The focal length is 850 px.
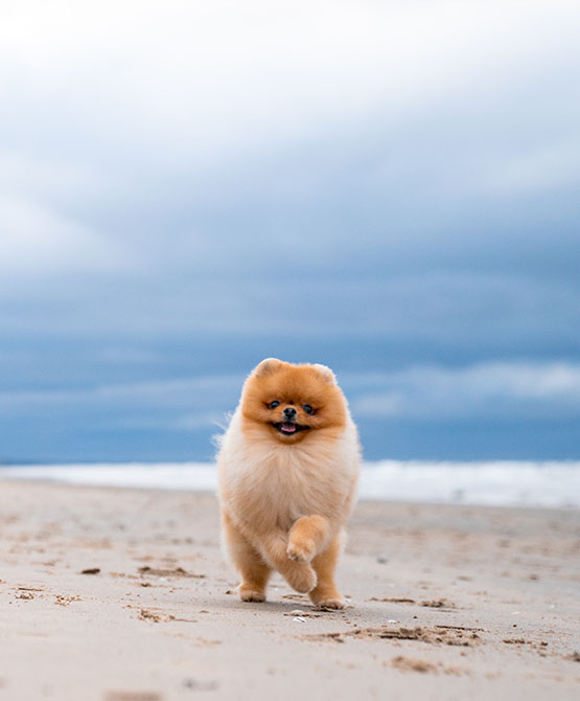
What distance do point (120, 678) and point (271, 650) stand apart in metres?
0.81

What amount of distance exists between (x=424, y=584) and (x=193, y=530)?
6.29 metres

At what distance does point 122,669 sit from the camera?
283 centimetres

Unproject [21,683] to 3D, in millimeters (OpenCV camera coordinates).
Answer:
(-818, 1014, 2602)

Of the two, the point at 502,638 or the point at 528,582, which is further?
the point at 528,582

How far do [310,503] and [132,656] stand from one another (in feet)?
7.83

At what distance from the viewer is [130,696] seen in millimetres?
2543

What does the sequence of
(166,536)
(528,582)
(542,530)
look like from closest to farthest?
(528,582) → (166,536) → (542,530)

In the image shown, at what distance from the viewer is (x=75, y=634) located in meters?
3.39

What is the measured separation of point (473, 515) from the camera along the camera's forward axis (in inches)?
689

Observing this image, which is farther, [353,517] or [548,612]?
[353,517]

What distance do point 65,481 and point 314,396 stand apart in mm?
28265

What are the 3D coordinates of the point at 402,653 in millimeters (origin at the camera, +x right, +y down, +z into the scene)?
(472, 1267, 3574)

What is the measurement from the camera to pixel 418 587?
25.3 feet

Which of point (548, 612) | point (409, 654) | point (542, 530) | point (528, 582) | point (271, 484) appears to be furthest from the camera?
point (542, 530)

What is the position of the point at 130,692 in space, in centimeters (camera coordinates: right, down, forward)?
(-48, 103, 258)

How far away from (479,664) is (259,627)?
112cm

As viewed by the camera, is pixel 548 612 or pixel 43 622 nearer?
pixel 43 622

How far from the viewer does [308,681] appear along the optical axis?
9.43 ft

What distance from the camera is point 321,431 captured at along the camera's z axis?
540 cm

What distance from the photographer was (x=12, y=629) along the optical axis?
3.47 meters

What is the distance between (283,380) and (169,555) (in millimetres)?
4893

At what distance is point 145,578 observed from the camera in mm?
6934
